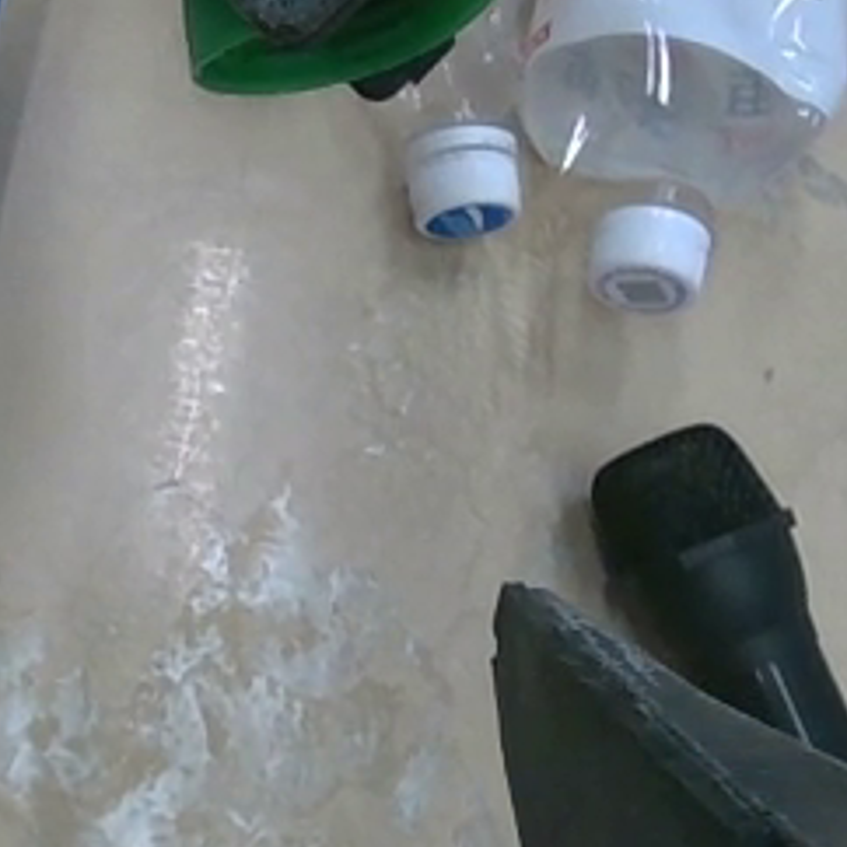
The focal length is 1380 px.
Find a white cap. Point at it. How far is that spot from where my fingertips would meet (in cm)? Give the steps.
Where the fingertips would meet: at (210, 621), depth ≈ 14.9 cm
White cap: at (463, 180), depth ≈ 37.7 cm
Ahead = object depth - fingertip depth = 37.7 - 14.9 = 22.8 cm
Right of the fingertips ≈ 6.7 cm
Down from the fingertips ≈ -9.3 cm
Total distance = sqrt(ahead^2 + right^2 + down^2) = sqrt(22.8^2 + 6.7^2 + (-9.3)^2) = 25.5 cm
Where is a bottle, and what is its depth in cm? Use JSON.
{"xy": [691, 12], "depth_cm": 35.7}
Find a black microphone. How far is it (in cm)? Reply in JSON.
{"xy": [698, 540], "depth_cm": 34.1}
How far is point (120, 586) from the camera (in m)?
0.356
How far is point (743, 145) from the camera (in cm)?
38.2
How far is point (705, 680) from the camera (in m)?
0.351
